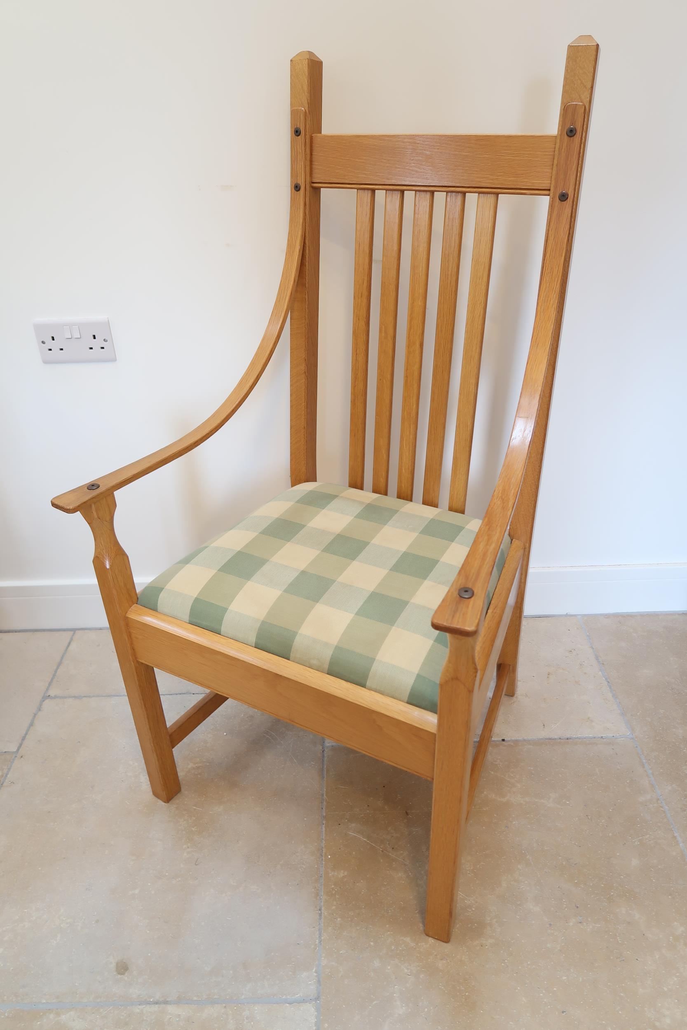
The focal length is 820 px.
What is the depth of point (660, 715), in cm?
145.8
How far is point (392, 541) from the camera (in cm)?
120.3
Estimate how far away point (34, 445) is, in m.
1.54
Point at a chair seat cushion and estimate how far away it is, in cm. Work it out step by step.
Location: (331, 585)
Endpoints: (158, 576), (491, 591)
Apparent size = √((491 − 158)² + (591 − 576)²) = 333 px
True size ≈ 45.7 cm
Depth = focal length × true size / apparent size = 820 × 45.7 / 333 = 112.5 cm
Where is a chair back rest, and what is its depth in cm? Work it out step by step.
Location: (423, 186)
Endpoints: (362, 486), (580, 37)
Apparent size = √((580 − 362)² + (486 − 37)²) = 499 px
True size ≈ 72.4 cm
Depth = focal length × true size / apparent size = 820 × 72.4 / 499 = 119.0 cm
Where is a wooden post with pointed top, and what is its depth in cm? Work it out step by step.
Location: (529, 484)
Endpoints: (509, 695), (586, 36)
Apparent size = √((586 − 509)² + (695 − 36)²) = 663 px
True size ≈ 98.6 cm
Depth = focal length × true size / apparent size = 820 × 98.6 / 663 = 121.9 cm
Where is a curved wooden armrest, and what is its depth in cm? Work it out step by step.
Location: (249, 374)
Endpoints: (70, 513), (305, 114)
Apparent size = √((305 − 70)² + (513 − 114)²) = 463 px
True size ≈ 69.9 cm
Depth = focal length × true size / apparent size = 820 × 69.9 / 463 = 123.8 cm
